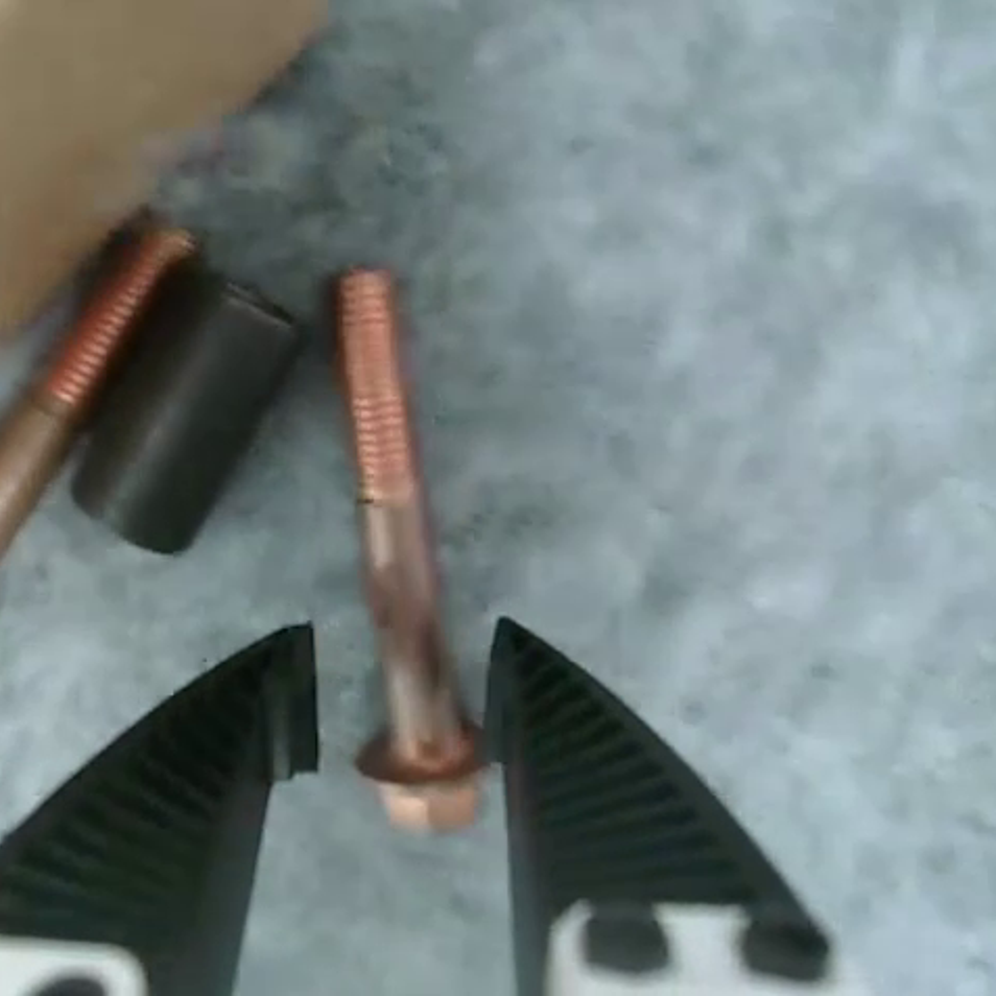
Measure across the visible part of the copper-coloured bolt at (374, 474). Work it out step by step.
Physical size: about 7.6 cm
Endpoints: (344, 274), (429, 829)
Apparent size = sqrt((429 - 344)^2 + (829 - 274)^2) = 561 px
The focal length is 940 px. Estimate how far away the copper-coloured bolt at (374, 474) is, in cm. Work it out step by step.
Depth = focal length * physical size / apparent size = 940 * 7.6 / 561 = 12.7 cm
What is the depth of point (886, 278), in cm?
12.7
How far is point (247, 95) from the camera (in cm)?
12.1
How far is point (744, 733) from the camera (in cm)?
14.0
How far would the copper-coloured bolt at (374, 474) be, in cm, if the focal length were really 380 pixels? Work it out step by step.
Depth = focal length * physical size / apparent size = 380 * 7.6 / 561 = 5.1 cm
